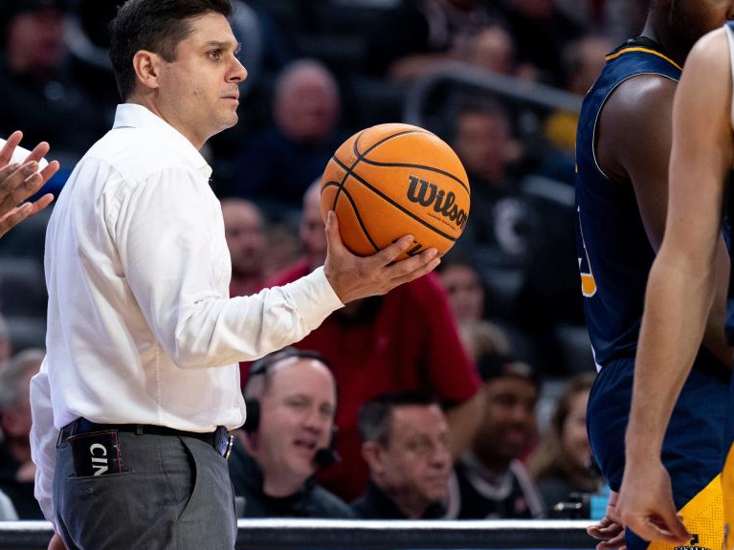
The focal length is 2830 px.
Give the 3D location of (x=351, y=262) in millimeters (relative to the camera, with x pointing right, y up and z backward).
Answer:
(-31, 25, -5793)

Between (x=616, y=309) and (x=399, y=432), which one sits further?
(x=399, y=432)

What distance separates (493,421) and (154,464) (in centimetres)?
674

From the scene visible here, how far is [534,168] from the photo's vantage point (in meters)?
18.8

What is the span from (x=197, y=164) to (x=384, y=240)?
0.43 metres

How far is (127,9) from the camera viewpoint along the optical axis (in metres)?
6.26

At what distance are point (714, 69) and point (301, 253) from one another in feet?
32.8

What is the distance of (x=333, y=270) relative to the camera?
5773mm

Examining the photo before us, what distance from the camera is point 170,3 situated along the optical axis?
20.2 feet

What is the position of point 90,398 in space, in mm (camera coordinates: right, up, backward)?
(-553, -247, -5664)

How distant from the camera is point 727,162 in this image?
4.78 meters

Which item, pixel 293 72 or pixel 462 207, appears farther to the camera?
pixel 293 72

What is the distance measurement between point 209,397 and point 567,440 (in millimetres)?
6606

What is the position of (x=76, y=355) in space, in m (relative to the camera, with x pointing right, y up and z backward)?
(-0.59, -0.16, -5.72)

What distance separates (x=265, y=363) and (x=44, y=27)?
7567mm

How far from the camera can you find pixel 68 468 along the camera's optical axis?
5754 millimetres

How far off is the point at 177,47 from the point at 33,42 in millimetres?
11326

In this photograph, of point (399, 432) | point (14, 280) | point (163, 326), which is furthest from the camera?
point (14, 280)

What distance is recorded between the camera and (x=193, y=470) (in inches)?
223

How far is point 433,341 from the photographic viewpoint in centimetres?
1128

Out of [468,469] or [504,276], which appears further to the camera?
[504,276]

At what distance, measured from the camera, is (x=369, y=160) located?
6.30 meters

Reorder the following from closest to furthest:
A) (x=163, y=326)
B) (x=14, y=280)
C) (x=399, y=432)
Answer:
(x=163, y=326) < (x=399, y=432) < (x=14, y=280)
